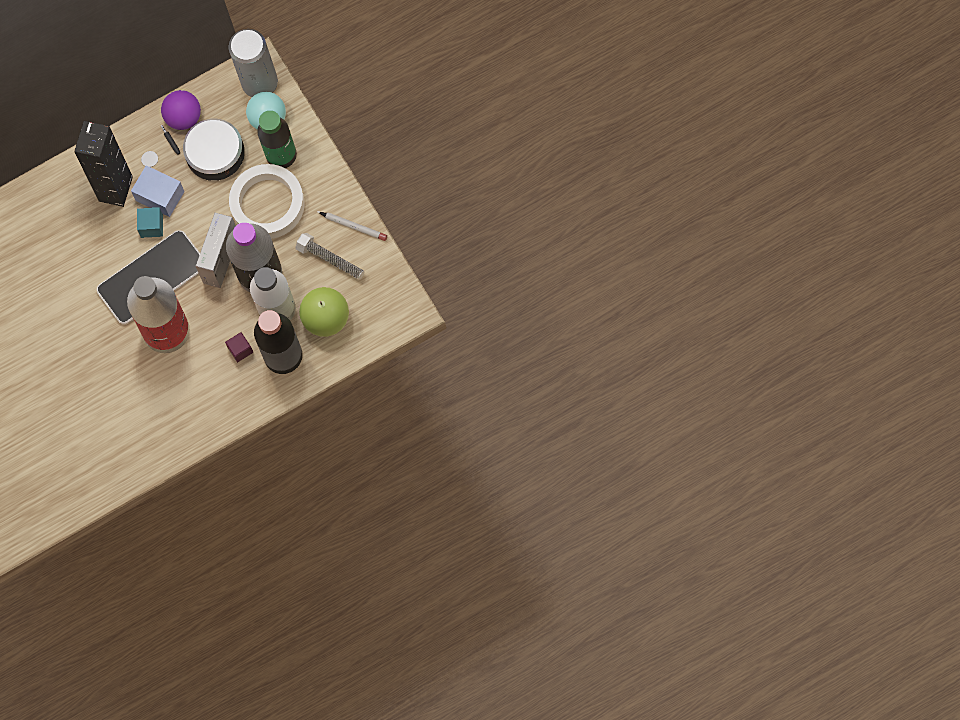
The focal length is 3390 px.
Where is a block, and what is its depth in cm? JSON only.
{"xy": [157, 190], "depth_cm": 480.1}
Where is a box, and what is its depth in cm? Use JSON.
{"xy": [215, 251], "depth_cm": 472.8}
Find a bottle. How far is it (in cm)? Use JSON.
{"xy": [276, 139], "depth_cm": 474.8}
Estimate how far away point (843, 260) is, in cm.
546.5
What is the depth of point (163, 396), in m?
4.741
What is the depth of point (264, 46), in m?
4.758
